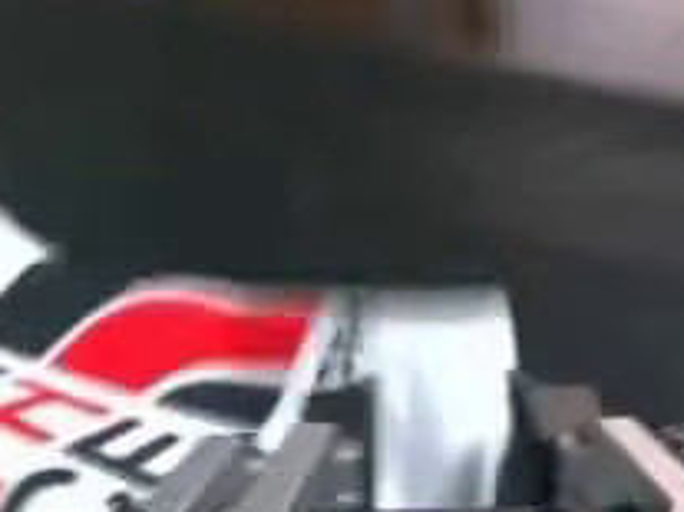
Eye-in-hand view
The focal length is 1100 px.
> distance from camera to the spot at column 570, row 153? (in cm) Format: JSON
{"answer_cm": 43}
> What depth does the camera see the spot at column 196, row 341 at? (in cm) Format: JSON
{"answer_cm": 33}
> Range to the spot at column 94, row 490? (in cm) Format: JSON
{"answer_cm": 28}
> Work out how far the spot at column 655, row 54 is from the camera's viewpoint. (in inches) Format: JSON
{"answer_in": 88}
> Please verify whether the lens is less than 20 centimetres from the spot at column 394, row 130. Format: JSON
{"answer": false}
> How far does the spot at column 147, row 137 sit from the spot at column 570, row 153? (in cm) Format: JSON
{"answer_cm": 18}
